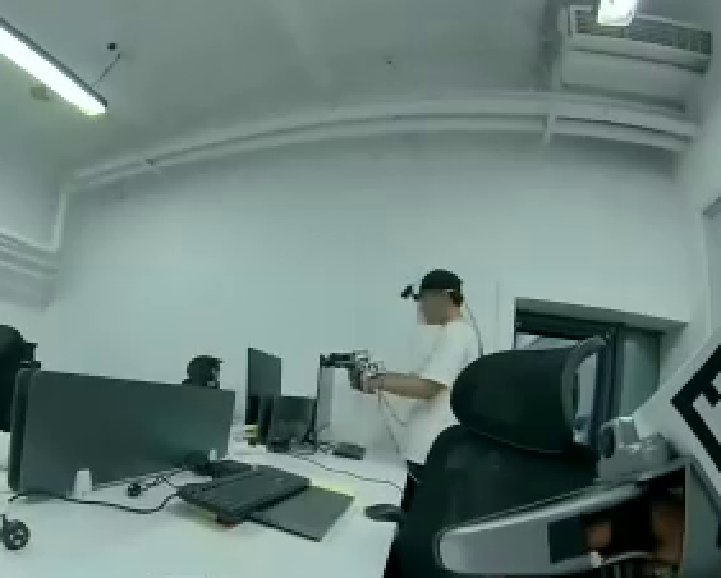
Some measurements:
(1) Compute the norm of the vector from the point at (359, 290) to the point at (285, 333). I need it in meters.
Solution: Approximately 0.582 m
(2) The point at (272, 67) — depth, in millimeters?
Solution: Approximately 2943 mm
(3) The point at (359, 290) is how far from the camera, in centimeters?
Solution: Approximately 275.0 cm
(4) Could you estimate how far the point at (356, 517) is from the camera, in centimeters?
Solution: Approximately 85.6 cm
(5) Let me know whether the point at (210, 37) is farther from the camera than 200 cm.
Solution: Yes
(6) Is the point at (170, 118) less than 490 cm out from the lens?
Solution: Yes
